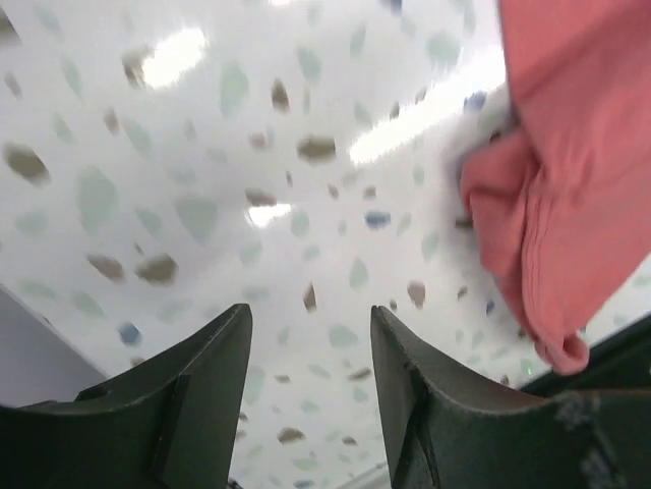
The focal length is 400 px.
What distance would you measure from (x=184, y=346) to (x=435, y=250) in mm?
187

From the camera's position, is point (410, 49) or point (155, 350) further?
point (155, 350)

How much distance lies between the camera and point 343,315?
0.859ft

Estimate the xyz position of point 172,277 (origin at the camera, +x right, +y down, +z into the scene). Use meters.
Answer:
(-0.092, 0.017, 0.227)

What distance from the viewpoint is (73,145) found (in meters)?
0.190

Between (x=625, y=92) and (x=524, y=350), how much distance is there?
7.67 inches

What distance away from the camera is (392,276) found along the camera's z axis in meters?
0.256

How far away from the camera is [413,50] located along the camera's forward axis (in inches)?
7.99

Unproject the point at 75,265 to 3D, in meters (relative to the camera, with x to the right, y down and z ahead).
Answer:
(-0.139, 0.010, 0.213)

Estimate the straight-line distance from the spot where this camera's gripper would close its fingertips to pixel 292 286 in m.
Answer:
0.098

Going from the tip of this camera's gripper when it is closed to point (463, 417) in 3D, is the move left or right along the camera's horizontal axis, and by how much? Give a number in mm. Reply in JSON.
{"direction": "right", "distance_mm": 25}

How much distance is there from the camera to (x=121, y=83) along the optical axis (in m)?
0.183

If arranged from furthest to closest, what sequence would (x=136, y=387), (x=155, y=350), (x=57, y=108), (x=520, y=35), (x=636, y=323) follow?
1. (x=636, y=323)
2. (x=155, y=350)
3. (x=520, y=35)
4. (x=57, y=108)
5. (x=136, y=387)

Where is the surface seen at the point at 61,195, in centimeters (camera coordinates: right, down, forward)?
(-13.6, -2.6, 19.8)

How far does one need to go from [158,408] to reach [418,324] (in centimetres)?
23.1

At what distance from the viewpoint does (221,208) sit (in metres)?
0.217

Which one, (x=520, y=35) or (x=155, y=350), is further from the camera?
(x=155, y=350)

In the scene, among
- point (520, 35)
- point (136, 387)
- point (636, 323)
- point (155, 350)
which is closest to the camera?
point (136, 387)

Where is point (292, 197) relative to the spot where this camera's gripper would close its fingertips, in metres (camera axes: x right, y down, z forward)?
(-0.014, -0.053, 0.074)

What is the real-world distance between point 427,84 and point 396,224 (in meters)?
0.080

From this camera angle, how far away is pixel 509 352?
0.307m

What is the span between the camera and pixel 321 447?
30.9cm

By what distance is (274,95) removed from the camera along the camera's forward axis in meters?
0.199

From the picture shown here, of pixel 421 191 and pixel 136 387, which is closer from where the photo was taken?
pixel 136 387

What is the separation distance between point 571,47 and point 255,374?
0.900 ft

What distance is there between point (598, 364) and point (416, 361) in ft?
1.036

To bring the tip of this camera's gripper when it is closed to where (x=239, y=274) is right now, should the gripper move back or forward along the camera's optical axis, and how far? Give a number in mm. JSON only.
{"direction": "forward", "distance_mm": 87}
